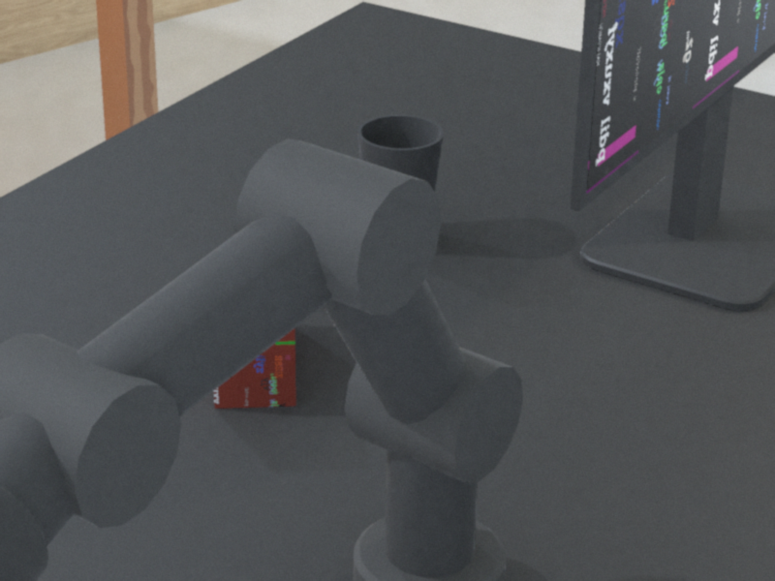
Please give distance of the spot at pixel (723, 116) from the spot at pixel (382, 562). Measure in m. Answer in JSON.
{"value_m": 0.61}

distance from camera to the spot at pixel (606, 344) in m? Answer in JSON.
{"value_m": 1.47}

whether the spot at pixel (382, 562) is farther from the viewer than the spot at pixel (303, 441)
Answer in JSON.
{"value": false}

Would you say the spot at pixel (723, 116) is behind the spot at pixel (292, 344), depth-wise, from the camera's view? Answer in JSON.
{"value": true}

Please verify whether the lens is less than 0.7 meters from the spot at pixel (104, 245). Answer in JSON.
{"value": false}

